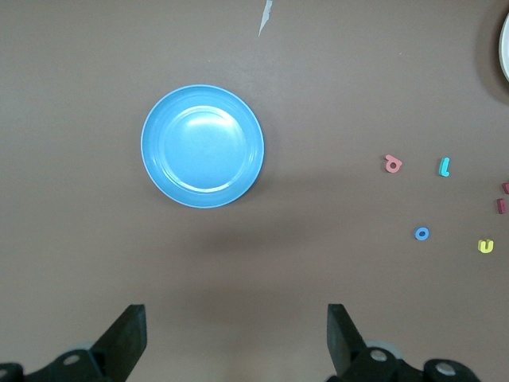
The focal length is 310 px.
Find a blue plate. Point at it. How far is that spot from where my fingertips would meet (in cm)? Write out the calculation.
Where the fingertips would meet: at (237, 311), depth ≈ 16.4 cm
Blue plate: at (202, 138), depth ≈ 51.3 cm
Forward = object depth - fingertip depth = 51.3 - 16.4 = 34.9 cm
Right of the fingertips ≈ -8.1 cm
Down from the fingertips ≈ -15.5 cm
Straight-line distance = √(forward² + right² + down²) = √(34.9² + (-8.1)² + (-15.5)²) = 39.0 cm
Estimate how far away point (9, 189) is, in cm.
52.7
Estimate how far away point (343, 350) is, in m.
0.123
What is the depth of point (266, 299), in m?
0.581
